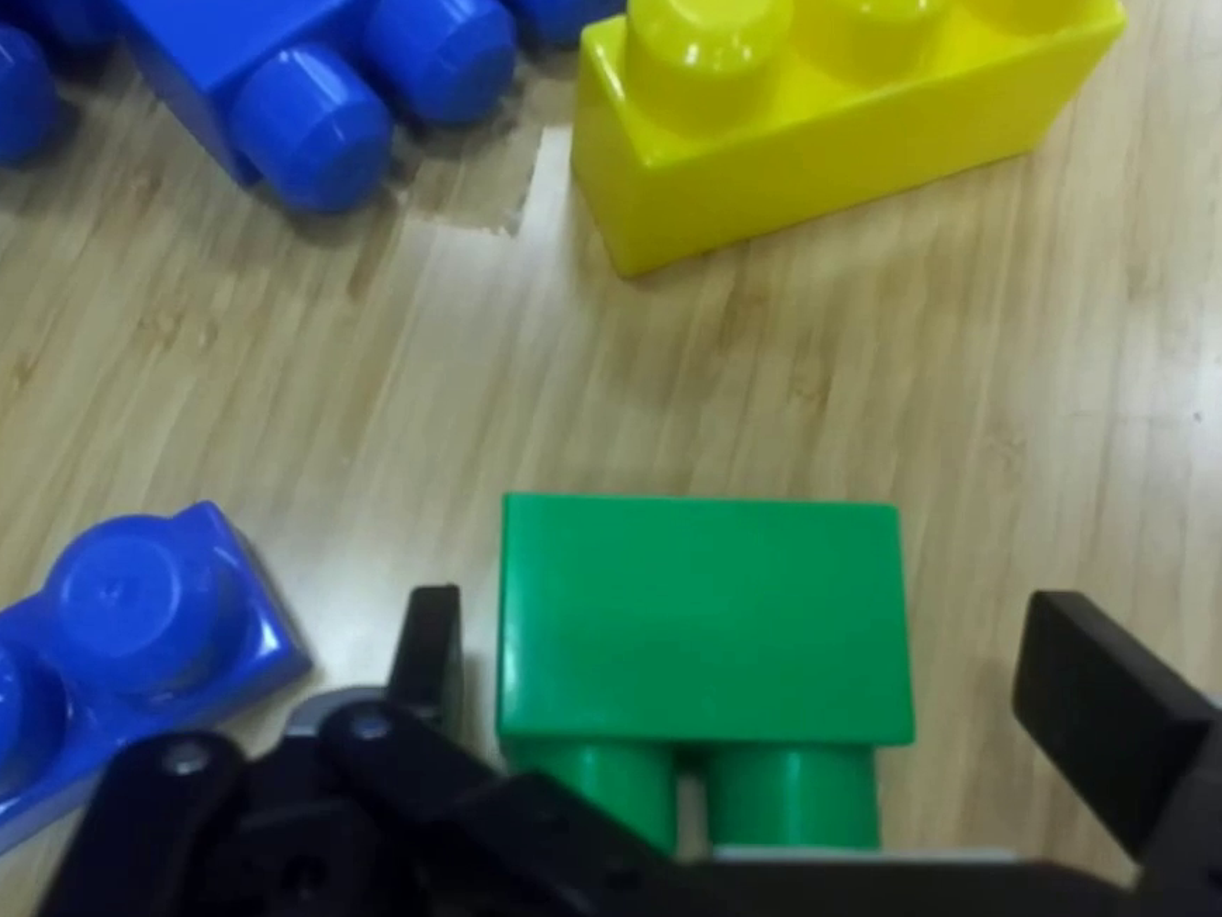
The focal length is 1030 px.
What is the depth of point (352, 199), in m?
0.21
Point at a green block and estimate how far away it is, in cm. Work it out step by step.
Pixel: (702, 616)
Edge pixels: (499, 668), (908, 680)
Size in the image = √((908 − 499)² + (680 − 668)²) = 409 px
Physical size ≈ 6.0 cm
Depth = focal length × physical size / size in the image = 1030 × 6.0 / 409 = 15.1 cm
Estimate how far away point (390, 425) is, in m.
0.20
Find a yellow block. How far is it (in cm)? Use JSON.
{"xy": [776, 103], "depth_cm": 18.3}
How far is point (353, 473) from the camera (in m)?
0.20
